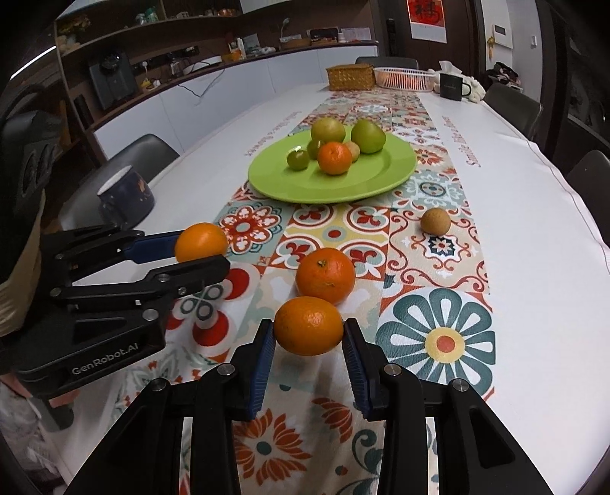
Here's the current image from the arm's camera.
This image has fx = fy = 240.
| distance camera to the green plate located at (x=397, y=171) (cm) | 24 |
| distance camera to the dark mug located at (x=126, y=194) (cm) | 27 |
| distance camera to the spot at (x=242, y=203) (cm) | 28 |
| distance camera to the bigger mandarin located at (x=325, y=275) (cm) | 15 |
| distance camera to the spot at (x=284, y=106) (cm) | 62 |
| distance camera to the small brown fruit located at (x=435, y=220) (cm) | 18 |
